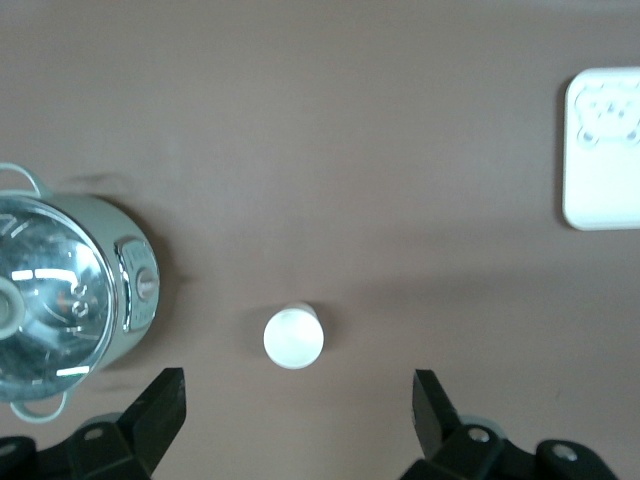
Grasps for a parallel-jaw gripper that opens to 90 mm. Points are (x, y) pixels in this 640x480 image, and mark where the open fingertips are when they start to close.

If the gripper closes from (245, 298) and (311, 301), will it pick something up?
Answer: No

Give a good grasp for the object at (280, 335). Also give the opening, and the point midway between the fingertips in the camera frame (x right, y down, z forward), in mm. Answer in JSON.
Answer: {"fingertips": [[262, 324], [327, 339]], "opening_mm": 90, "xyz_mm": [-38, 118, 523]}

